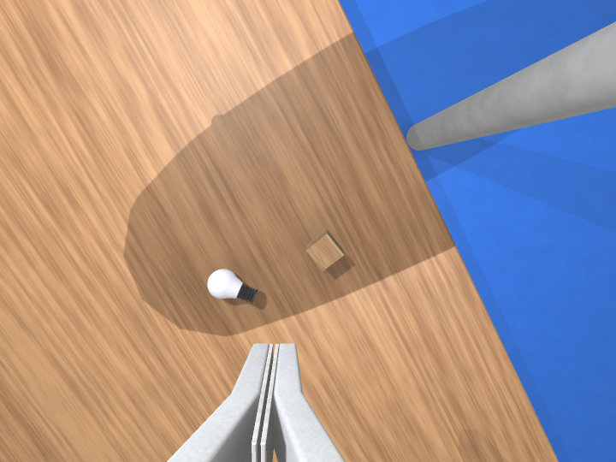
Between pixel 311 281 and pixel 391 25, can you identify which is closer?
pixel 311 281

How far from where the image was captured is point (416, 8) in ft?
3.50

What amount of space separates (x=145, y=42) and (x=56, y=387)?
400 millimetres

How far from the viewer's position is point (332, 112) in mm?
328

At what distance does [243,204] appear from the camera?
0.35 metres

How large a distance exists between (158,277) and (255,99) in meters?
0.21

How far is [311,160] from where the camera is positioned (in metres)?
0.34

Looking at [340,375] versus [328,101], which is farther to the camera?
[340,375]

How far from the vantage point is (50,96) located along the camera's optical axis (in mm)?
336

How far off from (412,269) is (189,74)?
30.0cm

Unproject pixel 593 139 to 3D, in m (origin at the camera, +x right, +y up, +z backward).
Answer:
(0.954, 0.307, -1.115)

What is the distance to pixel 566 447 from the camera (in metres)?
1.32

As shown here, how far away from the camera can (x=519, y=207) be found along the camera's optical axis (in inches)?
45.79

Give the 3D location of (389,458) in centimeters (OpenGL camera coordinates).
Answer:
(9.6, -26.7, -39.2)

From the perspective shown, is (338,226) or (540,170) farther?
(540,170)

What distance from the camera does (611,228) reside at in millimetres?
1163

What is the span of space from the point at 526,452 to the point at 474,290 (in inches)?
8.18

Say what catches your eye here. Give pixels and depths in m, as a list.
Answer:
- cube (324, 250): 0.325 m
- bulb (229, 287): 0.335 m
